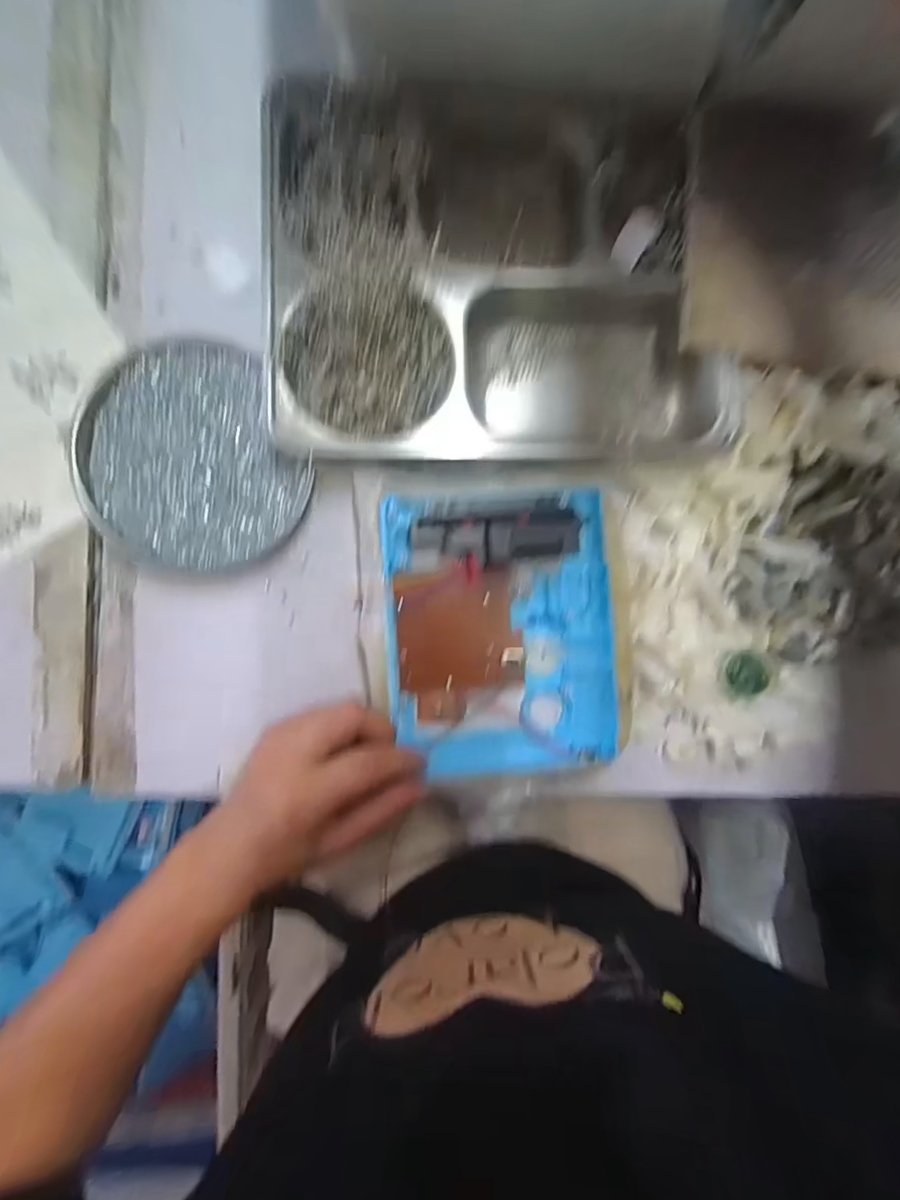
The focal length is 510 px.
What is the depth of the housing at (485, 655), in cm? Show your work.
Opposite edges: (499, 492), (499, 777)
True size: about 16.8 cm
Size in pixels = 777 - 492 = 285 px
Depth = focal length * true size / size in pixels = 510 * 16.8 / 285 = 30.1 cm
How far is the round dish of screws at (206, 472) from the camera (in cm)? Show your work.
Opposite edges: (71, 469), (314, 470)
True size: about 14.9 cm
Size in pixels = sqrt((314 - 71)^2 + (470 - 469)^2) = 243 px
Depth = focal length * true size / size in pixels = 510 * 14.9 / 243 = 31.3 cm
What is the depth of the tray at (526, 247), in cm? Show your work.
Opposite edges: (267, 386), (729, 386)
True size: about 28.4 cm
Size in pixels = 729 - 267 = 462 px
Depth = focal length * true size / size in pixels = 510 * 28.4 / 462 = 31.4 cm
